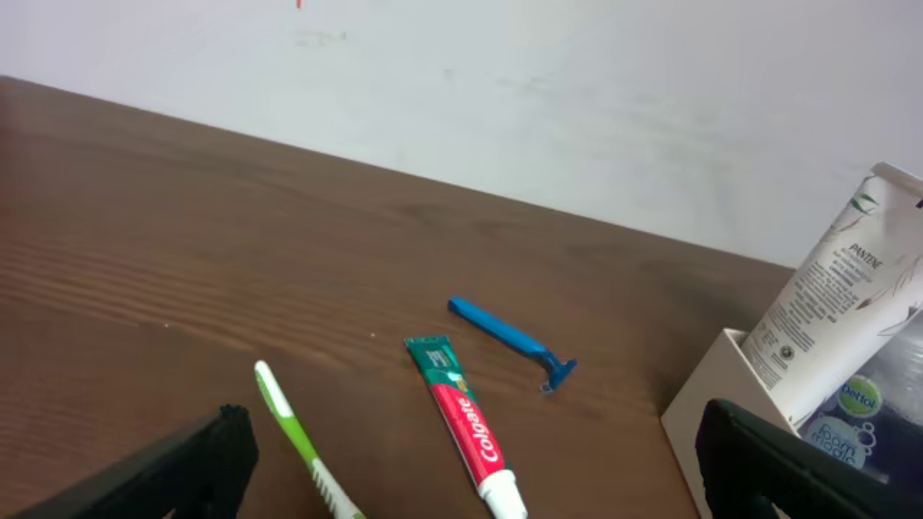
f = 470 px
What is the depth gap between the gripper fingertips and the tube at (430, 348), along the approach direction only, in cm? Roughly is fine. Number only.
20
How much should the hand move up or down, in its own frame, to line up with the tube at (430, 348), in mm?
down: 131
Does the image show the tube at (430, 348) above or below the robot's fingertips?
above
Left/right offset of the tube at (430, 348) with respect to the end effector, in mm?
left: 24
